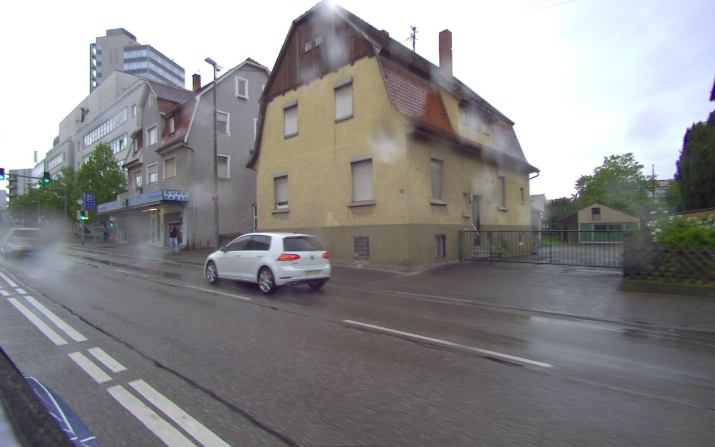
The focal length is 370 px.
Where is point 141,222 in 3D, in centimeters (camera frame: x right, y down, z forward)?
(-1749, 3, 3089)

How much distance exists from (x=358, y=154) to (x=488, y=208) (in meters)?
6.98

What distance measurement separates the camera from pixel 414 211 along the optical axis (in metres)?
12.3

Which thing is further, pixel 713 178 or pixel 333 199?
pixel 713 178

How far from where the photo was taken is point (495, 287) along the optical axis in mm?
9369

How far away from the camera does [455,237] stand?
14.3m

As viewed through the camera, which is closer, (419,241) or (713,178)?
(419,241)

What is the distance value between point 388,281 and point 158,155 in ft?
73.6

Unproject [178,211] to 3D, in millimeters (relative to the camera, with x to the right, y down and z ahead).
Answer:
(-11194, -716, 23992)

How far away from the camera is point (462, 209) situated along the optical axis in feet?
48.7

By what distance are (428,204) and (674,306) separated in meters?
7.15

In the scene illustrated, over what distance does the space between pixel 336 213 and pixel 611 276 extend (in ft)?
29.1

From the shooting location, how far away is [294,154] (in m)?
16.1

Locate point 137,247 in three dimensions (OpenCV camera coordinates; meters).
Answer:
(-15.92, 1.83, 27.55)

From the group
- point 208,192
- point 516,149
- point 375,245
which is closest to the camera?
point 375,245

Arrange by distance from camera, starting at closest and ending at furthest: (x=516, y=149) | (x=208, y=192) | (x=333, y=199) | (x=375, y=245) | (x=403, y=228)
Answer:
(x=403, y=228) < (x=375, y=245) < (x=333, y=199) < (x=516, y=149) < (x=208, y=192)

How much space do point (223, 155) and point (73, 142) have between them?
75079 millimetres

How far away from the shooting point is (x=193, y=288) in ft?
77.5

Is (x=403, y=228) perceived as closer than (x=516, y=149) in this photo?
Yes

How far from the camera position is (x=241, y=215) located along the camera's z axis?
26.3m

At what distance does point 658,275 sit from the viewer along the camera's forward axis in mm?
7917

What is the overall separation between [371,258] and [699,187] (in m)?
21.8

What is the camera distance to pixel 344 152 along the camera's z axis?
1397 cm
